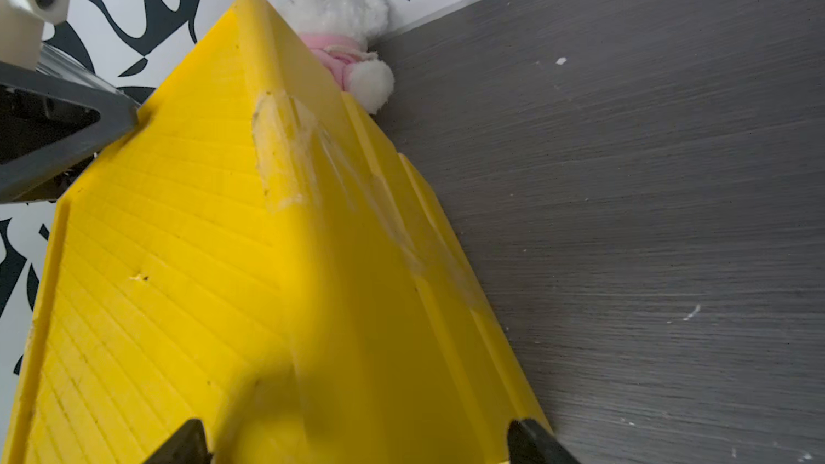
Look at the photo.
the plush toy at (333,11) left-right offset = left: 41 millimeters
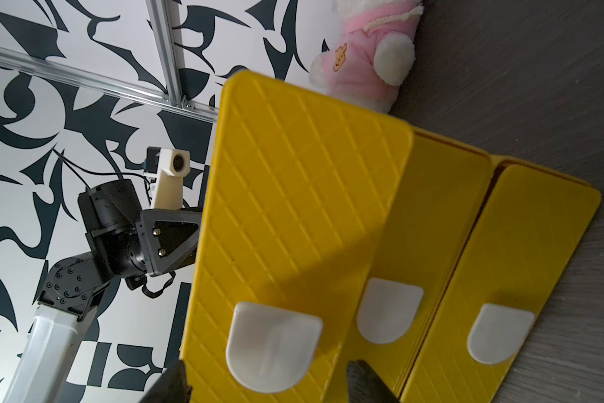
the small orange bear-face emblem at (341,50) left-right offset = right: 91 millimeters
